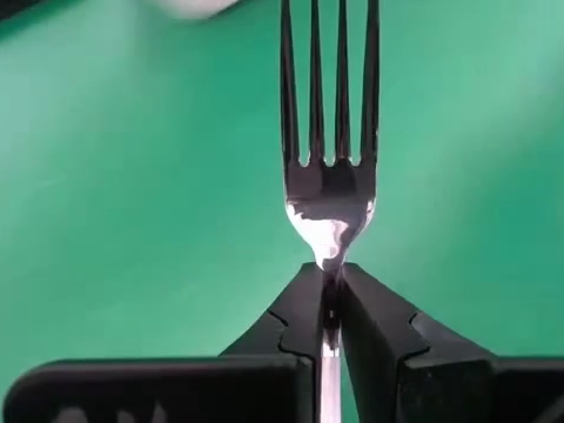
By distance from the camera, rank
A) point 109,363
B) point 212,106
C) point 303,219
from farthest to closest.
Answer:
point 212,106
point 303,219
point 109,363

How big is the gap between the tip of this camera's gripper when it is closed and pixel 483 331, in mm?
107

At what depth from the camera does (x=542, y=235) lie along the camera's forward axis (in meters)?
0.191

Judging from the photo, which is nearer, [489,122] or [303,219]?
[303,219]

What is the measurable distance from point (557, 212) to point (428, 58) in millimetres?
129

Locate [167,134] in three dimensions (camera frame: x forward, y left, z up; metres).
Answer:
(0.239, 0.071, 0.048)

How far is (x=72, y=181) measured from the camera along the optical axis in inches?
8.92

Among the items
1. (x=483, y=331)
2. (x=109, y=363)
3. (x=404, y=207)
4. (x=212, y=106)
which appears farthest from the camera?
(x=212, y=106)

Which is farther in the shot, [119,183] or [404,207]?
[119,183]

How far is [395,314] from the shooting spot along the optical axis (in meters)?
0.073

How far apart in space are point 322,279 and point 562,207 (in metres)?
0.175

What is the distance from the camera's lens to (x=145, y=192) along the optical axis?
220 mm

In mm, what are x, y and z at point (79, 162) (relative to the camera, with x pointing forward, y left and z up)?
(233, 122, 29)

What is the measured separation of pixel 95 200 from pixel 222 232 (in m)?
0.078

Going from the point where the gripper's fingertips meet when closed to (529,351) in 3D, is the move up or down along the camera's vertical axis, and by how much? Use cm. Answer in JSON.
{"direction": "down", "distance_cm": 4.3}

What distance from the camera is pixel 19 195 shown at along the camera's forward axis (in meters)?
0.224

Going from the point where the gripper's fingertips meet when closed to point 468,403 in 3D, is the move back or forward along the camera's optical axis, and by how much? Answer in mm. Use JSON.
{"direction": "back", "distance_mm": 70}

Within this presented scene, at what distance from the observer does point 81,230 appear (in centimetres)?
21.1

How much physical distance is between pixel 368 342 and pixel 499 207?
16.5 cm

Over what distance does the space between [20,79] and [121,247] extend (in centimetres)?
16.1

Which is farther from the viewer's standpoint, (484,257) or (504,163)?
(504,163)

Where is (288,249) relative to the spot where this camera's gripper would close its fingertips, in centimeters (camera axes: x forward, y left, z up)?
(8.9, 1.1, 0.0)

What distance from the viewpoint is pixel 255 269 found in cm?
19.4

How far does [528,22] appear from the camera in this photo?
0.264 meters

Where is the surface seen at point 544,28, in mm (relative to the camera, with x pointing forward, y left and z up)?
(260, -186, 129)

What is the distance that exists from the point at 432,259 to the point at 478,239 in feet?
0.090

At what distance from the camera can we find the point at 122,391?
0.119 ft
